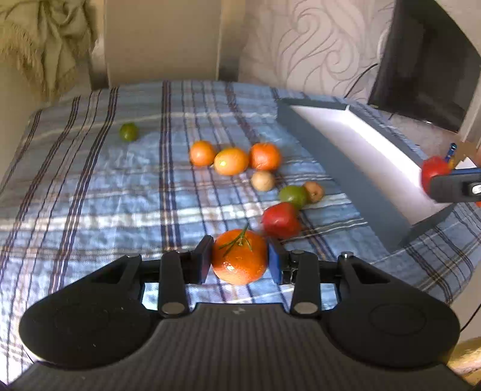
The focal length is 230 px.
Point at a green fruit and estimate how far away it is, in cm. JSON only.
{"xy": [294, 194], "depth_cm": 21.7}
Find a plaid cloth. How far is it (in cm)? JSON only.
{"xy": [86, 198], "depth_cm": 20.3}
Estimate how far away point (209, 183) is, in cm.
24.3
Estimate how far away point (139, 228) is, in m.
0.188
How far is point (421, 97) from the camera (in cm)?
63.6
